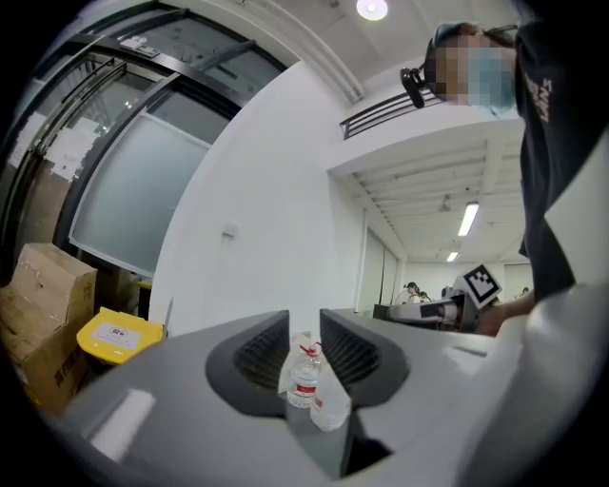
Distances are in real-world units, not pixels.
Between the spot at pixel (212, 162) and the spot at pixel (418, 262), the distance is 6562 millimetres.
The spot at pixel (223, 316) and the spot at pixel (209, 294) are 181 millimetres apart.
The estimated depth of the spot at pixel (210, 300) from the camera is 788 millimetres.
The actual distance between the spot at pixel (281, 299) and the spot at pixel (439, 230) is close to 3626 millimetres.
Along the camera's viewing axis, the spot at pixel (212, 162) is 806 millimetres out.
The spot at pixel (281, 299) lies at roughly 1162 millimetres from the camera.
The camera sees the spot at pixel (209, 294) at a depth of 789 millimetres.
